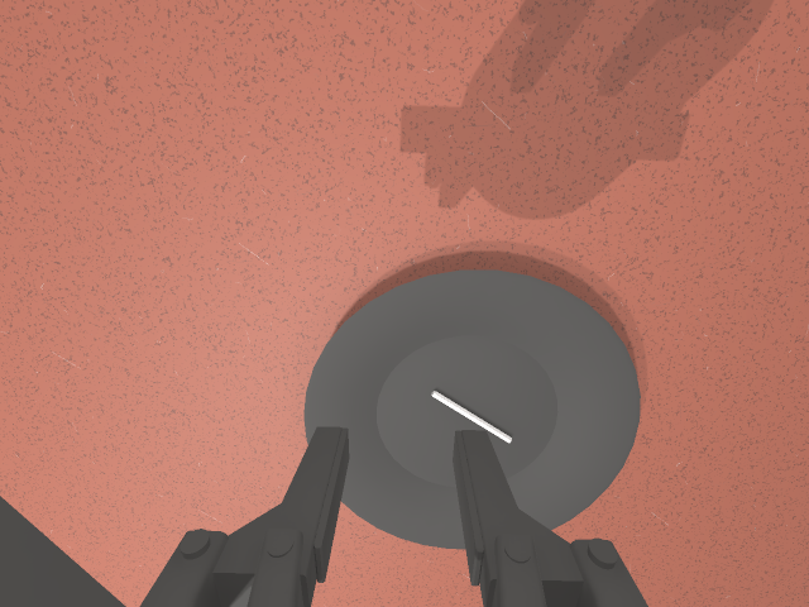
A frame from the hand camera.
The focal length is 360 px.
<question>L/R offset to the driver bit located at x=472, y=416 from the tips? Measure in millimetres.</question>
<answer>Right 45 millimetres</answer>
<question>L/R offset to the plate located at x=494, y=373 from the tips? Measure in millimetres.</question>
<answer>Right 59 millimetres</answer>
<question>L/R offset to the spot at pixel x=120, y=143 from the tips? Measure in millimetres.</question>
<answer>Left 157 millimetres</answer>
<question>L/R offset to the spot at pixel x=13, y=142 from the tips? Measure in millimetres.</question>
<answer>Left 218 millimetres</answer>
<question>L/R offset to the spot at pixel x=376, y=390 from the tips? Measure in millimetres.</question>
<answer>Left 19 millimetres</answer>
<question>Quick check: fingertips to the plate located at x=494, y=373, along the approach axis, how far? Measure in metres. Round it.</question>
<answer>~0.13 metres</answer>
